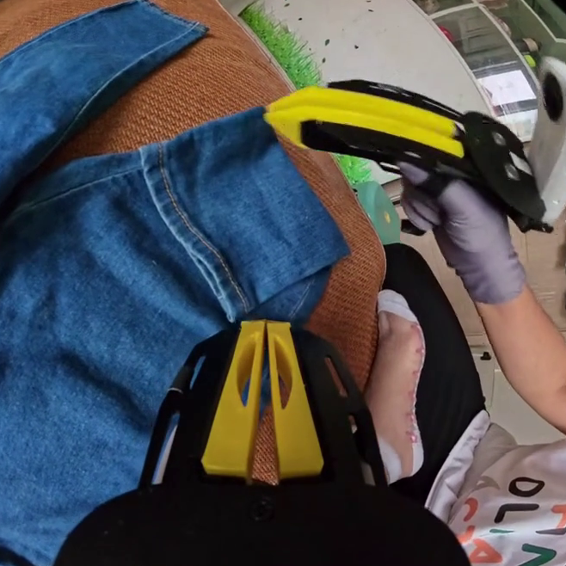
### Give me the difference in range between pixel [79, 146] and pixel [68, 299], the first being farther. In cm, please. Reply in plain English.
Depth difference is 2.5 cm.

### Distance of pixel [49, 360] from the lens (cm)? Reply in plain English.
Around 11.1 cm.

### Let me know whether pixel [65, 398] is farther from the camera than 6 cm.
Yes

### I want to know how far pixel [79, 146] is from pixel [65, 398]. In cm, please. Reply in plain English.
20.9 cm or so.

